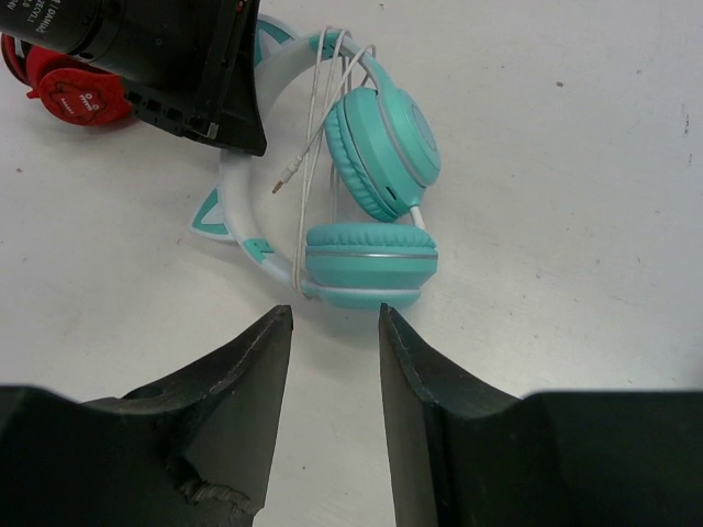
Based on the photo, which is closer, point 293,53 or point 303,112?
point 293,53

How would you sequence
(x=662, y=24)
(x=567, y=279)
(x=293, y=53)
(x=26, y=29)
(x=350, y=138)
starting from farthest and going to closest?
(x=662, y=24), (x=567, y=279), (x=293, y=53), (x=350, y=138), (x=26, y=29)

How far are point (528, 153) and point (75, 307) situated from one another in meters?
0.410

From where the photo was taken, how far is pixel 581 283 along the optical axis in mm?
325

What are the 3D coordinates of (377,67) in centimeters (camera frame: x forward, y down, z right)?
(27.5, -13.0, 1.6)

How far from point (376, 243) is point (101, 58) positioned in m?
0.174

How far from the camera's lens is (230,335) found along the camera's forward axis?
1.104 ft

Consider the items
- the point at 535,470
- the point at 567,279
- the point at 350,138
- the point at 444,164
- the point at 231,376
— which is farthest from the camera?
the point at 444,164

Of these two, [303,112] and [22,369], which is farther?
[303,112]

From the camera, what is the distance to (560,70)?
1.330 ft

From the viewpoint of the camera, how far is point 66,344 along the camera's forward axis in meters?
0.346

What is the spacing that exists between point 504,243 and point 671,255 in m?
0.125

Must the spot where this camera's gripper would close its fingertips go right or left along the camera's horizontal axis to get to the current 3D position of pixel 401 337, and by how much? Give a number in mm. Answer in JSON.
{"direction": "right", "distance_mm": 19}

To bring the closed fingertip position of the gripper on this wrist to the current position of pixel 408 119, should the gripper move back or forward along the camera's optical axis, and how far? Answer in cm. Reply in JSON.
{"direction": "forward", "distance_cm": 11.1}

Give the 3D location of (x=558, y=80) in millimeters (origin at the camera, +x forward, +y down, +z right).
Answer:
(401, -178, 195)

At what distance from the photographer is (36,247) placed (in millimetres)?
385

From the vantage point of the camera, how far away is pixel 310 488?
0.950 feet

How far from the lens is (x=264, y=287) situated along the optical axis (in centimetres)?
34.9

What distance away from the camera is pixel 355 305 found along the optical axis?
10.48 inches

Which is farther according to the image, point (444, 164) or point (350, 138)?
point (444, 164)

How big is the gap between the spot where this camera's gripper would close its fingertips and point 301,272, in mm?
156

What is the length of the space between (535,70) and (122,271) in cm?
42.2

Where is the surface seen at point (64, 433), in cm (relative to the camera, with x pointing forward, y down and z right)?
(3.7, 1.4, -2.5)

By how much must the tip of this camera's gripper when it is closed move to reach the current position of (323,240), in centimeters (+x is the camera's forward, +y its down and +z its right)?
(11.1, -3.4, -1.1)

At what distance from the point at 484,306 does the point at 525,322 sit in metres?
0.031

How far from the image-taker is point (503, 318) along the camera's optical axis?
32.1 centimetres

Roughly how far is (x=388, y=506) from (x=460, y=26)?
1.460 ft
